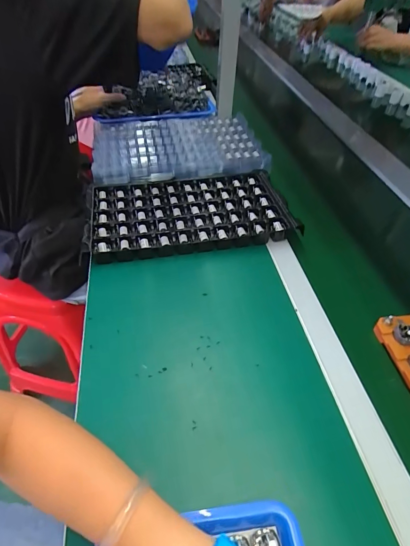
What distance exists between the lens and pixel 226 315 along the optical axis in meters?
0.49

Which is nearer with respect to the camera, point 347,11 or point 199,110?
point 199,110

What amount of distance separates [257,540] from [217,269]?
343 millimetres

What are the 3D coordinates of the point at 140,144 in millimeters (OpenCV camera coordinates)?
(-139, -276, 734)

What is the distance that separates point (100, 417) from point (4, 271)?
527 mm

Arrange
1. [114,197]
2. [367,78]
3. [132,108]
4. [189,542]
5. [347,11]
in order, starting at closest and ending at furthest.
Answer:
[189,542] < [114,197] < [132,108] < [367,78] < [347,11]

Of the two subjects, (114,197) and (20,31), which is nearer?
(20,31)

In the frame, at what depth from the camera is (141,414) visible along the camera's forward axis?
0.39m

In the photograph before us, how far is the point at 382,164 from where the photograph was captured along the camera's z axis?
4.977ft

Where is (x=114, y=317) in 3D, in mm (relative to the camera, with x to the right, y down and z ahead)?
(-125, 61, 474)

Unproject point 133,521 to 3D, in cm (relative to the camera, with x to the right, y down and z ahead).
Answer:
(-5.1, 17.8, 24.6)

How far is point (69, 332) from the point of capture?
850 millimetres

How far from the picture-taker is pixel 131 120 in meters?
0.82

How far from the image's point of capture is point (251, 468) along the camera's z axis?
36.1 cm

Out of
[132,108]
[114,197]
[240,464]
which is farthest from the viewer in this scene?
[132,108]

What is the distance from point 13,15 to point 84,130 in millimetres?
752

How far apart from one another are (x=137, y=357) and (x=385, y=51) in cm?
155.0

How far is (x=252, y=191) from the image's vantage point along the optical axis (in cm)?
65.5

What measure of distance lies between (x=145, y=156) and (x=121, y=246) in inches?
9.59

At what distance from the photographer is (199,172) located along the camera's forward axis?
27.54 inches

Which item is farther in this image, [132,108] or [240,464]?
[132,108]

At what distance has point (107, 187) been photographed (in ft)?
2.09

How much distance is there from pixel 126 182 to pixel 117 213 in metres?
0.09
